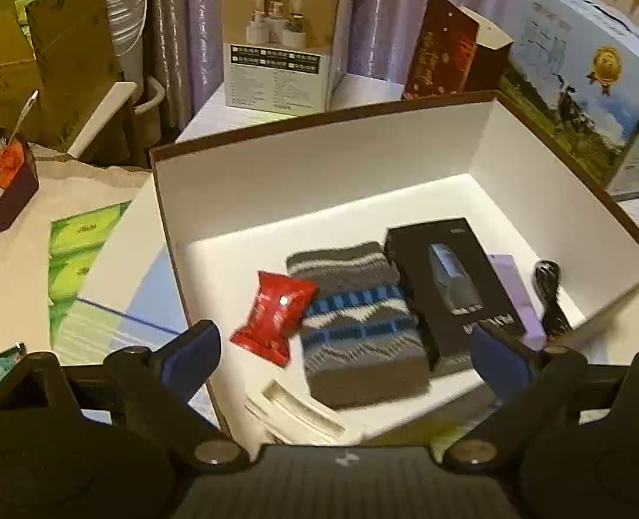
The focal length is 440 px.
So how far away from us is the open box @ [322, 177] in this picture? ~403 mm
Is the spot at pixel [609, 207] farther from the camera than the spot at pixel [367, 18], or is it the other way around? the spot at pixel [367, 18]
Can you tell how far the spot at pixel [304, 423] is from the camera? ~291 mm
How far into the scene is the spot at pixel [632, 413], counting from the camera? ~60 mm
